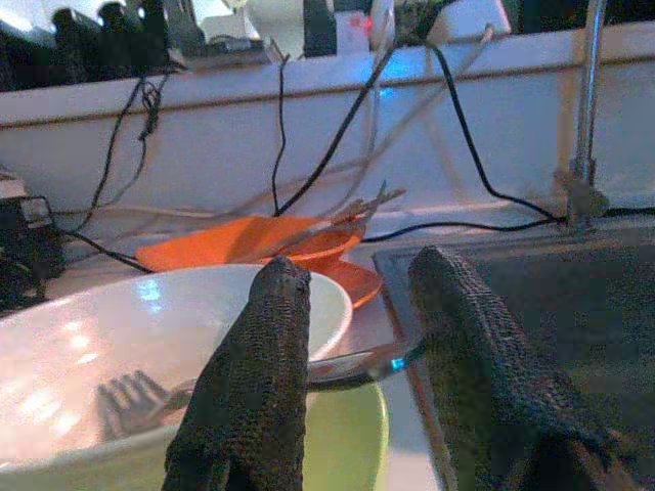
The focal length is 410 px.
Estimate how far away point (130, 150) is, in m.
0.520
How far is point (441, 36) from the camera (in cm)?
46.7
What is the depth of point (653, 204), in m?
0.535
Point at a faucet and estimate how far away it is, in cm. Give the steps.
Position in the image: (580, 209)
Edges: (585, 32), (586, 229)
Span in the image = √((586 - 585)² + (229 - 32)²) = 197 px
Real span ≈ 22.0 cm
Distance = focal length · real span / span in the image = 410 · 22.0 / 197 = 45.8 cm
